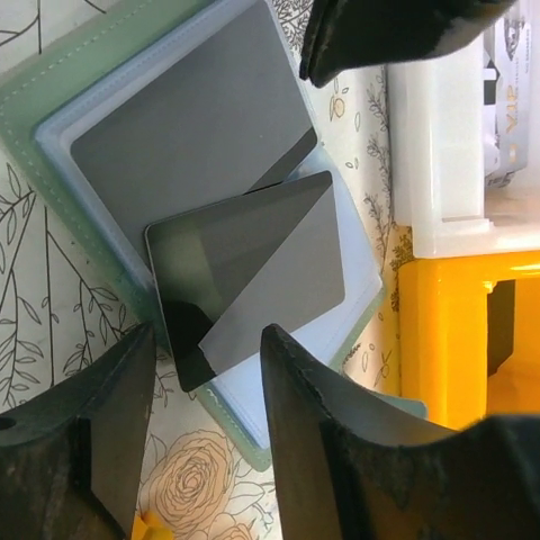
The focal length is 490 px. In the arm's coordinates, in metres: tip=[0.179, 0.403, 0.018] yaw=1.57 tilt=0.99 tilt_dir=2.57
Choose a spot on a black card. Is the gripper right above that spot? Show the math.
Black card: pixel (233, 264)
Where the gripper would land: (196, 332)
Offset right in the picture ≈ 0.015 m
Offset up in the picture ≈ 0.020 m
Picture right, in the arm's axes = (cos(yaw), sin(yaw)) = (cos(1.57), sin(1.57)) = (0.001, 1.000)
Picture up, in the arm's axes = (-sin(yaw), cos(yaw)) = (-1.000, 0.001)
Move = offset right × picture right + offset up × picture up = 0.015 × (0.001, 1.000) + 0.020 × (-1.000, 0.001) = (-0.020, 0.015) m
Target = tip + move = (0.179, 0.403) + (-0.020, 0.015) = (0.159, 0.418) m
Length of the move = √((-0.020)² + 0.015²) = 0.025 m
Lined up (within 0.02 m)? 0.025 ≥ 0.02, so no
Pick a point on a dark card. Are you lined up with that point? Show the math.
Dark card: pixel (177, 141)
Where the gripper would land: (196, 332)
Offset right in the picture ≈ -0.007 m
Offset up in the picture ≈ 0.058 m
Picture right, in the arm's axes = (cos(yaw), sin(yaw)) = (cos(1.57), sin(1.57)) = (0.001, 1.000)
Picture up, in the arm's axes = (-sin(yaw), cos(yaw)) = (-1.000, 0.001)
Move = offset right × picture right + offset up × picture up = -0.007 × (0.001, 1.000) + 0.058 × (-1.000, 0.001) = (-0.058, -0.007) m
Target = tip + move = (0.179, 0.403) + (-0.058, -0.007) = (0.121, 0.396) m
Length of the move = √((-0.058)² + (-0.007)²) = 0.058 m
Lined up (within 0.02 m)? 0.058 ≥ 0.02, so no
